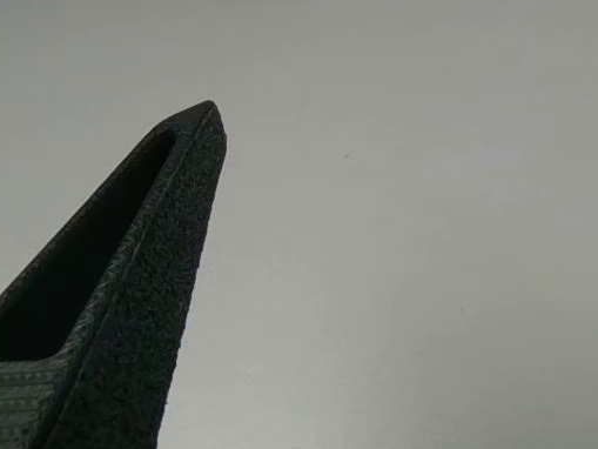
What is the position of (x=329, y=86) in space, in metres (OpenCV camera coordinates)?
(0.015, -0.065, 0.359)

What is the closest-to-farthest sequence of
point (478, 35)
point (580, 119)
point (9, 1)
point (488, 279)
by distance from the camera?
point (488, 279), point (580, 119), point (478, 35), point (9, 1)

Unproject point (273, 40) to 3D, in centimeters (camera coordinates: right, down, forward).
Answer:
(-1.2, -9.5, 39.5)

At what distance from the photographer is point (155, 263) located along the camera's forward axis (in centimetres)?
9.9

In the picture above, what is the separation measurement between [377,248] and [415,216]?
20mm

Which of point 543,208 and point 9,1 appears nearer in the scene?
point 543,208

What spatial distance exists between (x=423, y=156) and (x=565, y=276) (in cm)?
8.4

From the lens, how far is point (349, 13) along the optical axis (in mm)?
402

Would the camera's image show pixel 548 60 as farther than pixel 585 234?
Yes

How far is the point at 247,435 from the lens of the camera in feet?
0.800

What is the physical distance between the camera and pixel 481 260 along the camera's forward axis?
10.59 inches

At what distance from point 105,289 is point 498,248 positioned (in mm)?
204

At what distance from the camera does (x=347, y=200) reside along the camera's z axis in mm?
304

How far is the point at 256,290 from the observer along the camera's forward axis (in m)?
0.282

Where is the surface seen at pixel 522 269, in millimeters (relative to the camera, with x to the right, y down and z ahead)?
(79, 17, 263)

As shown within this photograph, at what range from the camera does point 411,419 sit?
234 mm

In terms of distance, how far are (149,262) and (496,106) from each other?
0.850ft

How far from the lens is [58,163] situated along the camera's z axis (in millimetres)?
354

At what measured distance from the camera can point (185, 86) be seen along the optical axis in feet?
1.241

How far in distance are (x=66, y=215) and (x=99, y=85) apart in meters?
0.089

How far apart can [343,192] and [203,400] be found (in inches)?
3.79

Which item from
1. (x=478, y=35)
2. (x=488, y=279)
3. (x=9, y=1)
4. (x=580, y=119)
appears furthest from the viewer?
(x=9, y=1)
